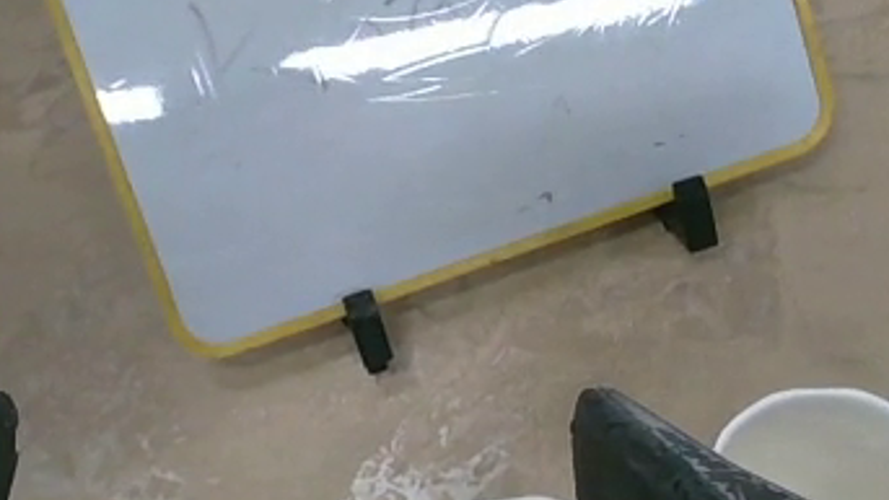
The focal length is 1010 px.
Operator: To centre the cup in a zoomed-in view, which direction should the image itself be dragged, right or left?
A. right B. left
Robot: B
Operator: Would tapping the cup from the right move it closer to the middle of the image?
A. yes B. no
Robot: A
